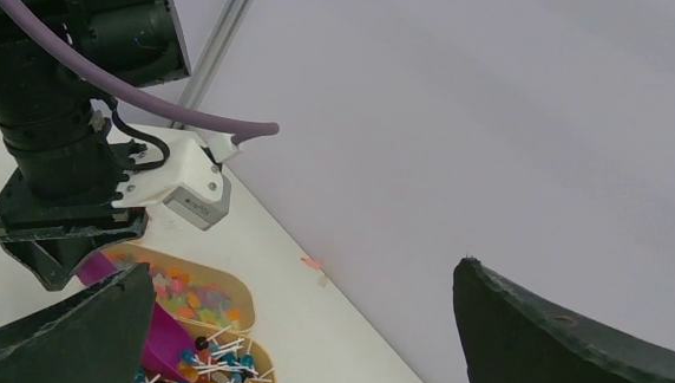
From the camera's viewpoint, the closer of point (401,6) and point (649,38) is point (649,38).
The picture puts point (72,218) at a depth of 32.5 cm.
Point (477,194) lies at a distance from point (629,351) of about 64.7 cm.
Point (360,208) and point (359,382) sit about 27.1 cm from each other.
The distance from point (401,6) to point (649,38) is 33.1 cm.
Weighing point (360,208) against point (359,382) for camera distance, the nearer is point (359,382).
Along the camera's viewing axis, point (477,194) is 71.4 cm out.
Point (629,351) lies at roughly 8.4 cm from the camera.
